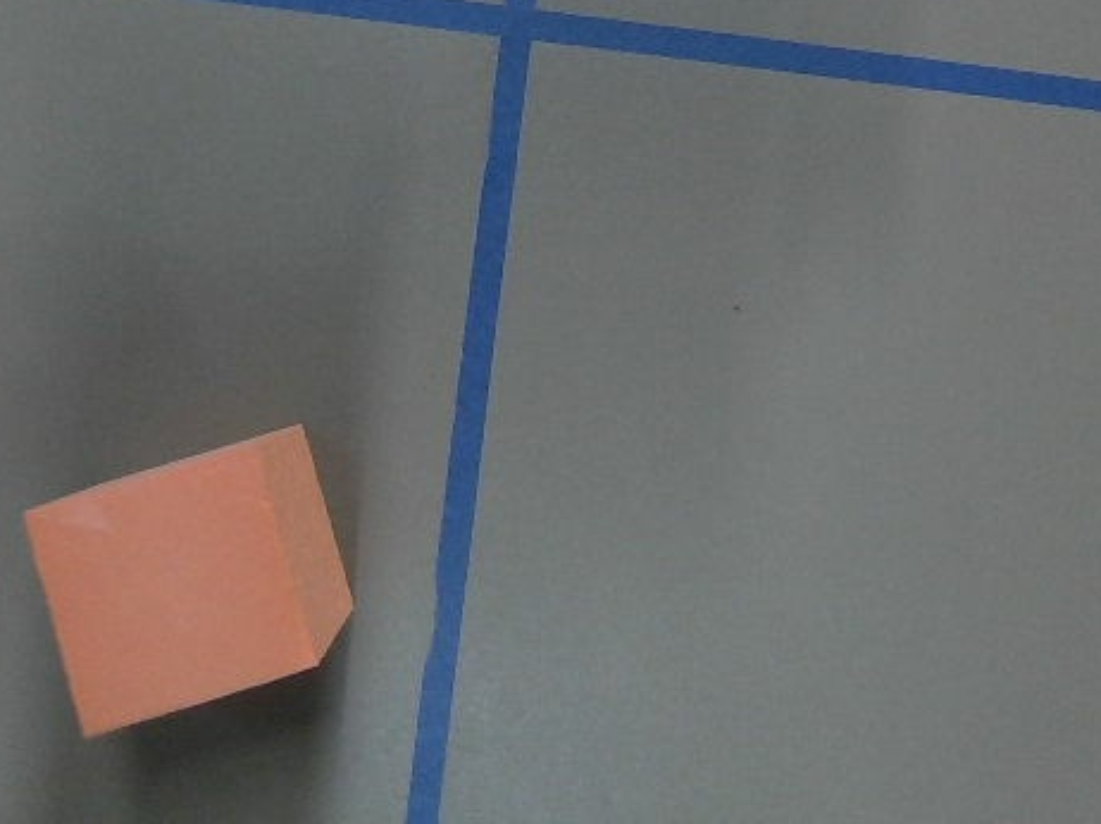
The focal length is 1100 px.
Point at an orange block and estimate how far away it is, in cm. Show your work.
Position in the image: (179, 577)
Edge pixels: (53, 624), (336, 538)
Apparent span = √((336 - 53)² + (624 - 538)²) = 296 px
Real span ≈ 7.9 cm
Distance from the camera = focal length · real span / apparent span = 1100 · 7.9 / 296 = 29.4 cm
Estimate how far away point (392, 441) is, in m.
0.35
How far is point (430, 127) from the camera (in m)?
0.35
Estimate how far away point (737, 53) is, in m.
0.35
